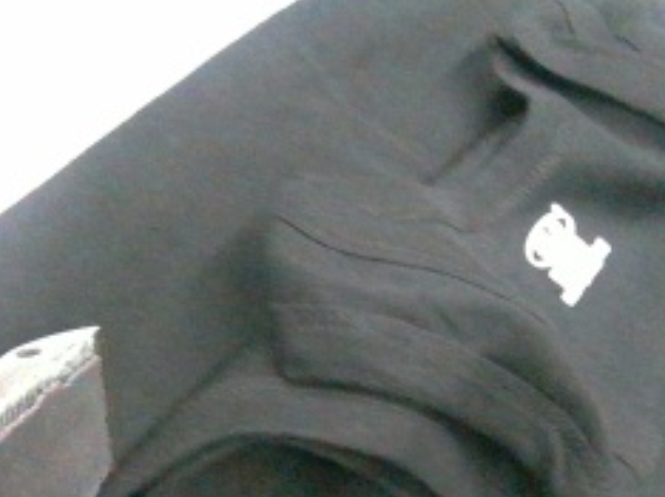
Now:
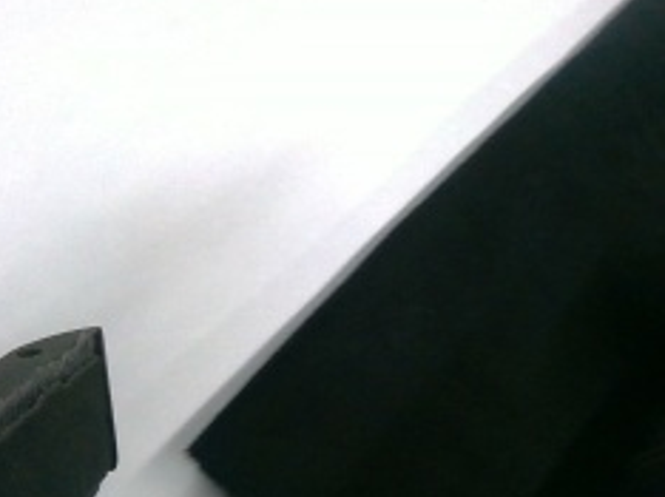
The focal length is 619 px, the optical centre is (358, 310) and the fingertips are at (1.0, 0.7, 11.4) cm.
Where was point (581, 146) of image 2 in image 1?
[251, 107]
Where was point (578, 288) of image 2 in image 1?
[217, 243]
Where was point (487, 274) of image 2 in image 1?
[111, 235]
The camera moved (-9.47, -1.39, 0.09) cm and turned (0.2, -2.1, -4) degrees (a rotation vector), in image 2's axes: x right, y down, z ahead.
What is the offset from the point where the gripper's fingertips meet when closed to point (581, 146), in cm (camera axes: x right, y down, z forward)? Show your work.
Same point in image 1: (251, 107)
Lens distortion: small
Without the rotation = (251, 107) rotated by (-0.2, 2.1, 4) degrees = (289, 104)
Disparity in x = 289 − 581 = -292 px
Pixels from centre = 289 − 358 = -69 px
Depth = (focal length × move right − pixels from centre × move ahead) / disparity = (619 × (-9.47) − (-69) × 0.09) / (-292) = (-5861.93 − (-6.21)) / (-292) = -5855.72 / (-292) = 20.1 cm
Right of the camera = (x − centre x) × depth / focal length = (581 − 358) × 20.1 / 619 = 7.2 cm
Down from the camera = (y − centre y) × depth / focal length = (146 − 310) × 20.1 / 619 = -5.3 cm
Offset = (right, down, depth) − fingertips = (7.2, -5.3, 20.1) − (1.0, 0.7, 11.4) = (6.2, -6.0, 8.7) cm
Between the fingers? no
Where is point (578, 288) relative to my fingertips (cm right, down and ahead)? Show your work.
Same point in image 1: (217, 243)
Lens distortion: small
Without the rotation = (217, 243) rotated by (-0.2, 2.1, 4) degrees = (246, 237)
Disparity in x = 246 − 578 = -332 px
Pixels from centre = 246 − 358 = -112 px
Depth = (focal length × move right − pixels from centre × move ahead) / disparity = (619 × (-9.47) − (-112) × 0.09) / (-332) = (-5861.93 − (-10.08)) / (-332) = -5851.85 / (-332) = 17.6 cm
Right of the camera = (x − centre x) × depth / focal length = (578 − 358) × 17.6 / 619 = 6.3 cm
Down from the camera = (y − centre y) × depth / focal length = (288 − 310) × 17.6 / 619 = -0.6 cm
Offset = (right, down, depth) − fingertips = (6.3, -0.6, 17.6) − (1.0, 0.7, 11.4) = (5.3, -1.3, 6.2) cm
Between the fingers? no
